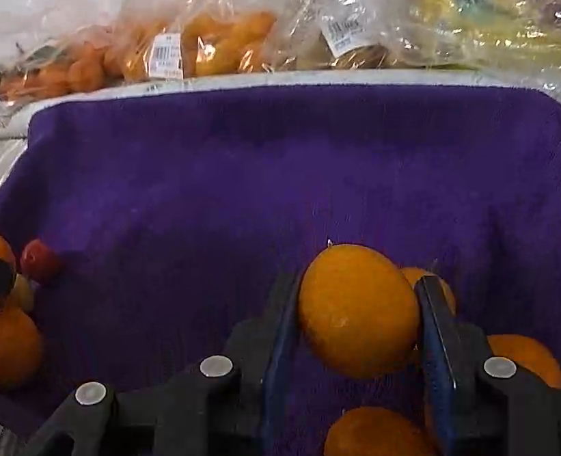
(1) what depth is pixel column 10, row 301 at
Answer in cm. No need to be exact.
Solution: 18 cm.
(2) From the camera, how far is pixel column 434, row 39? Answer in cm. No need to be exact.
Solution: 20 cm.
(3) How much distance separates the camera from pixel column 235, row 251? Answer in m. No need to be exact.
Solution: 0.20 m.
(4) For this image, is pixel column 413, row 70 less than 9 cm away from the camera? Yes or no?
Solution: No.
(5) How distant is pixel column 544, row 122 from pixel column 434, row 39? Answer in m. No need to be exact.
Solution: 0.08 m.
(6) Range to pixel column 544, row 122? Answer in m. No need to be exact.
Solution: 0.16 m.
